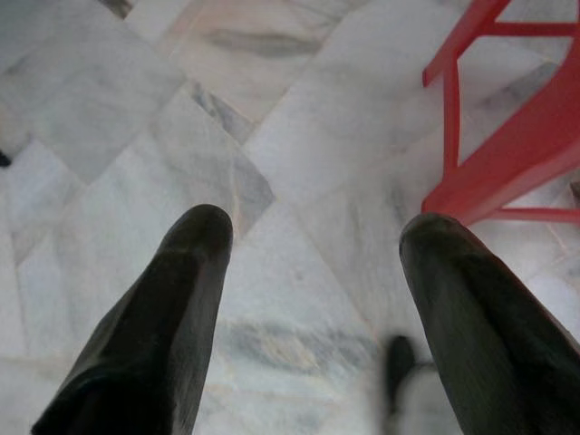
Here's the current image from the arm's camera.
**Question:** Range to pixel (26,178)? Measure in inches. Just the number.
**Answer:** 32.2

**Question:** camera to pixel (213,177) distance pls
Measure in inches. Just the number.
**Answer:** 28.8

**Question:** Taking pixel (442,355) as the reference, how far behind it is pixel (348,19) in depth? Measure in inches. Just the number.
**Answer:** 27.0

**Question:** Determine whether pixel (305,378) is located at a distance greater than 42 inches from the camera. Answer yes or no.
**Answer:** no

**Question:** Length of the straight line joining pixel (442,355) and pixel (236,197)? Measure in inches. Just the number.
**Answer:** 25.6

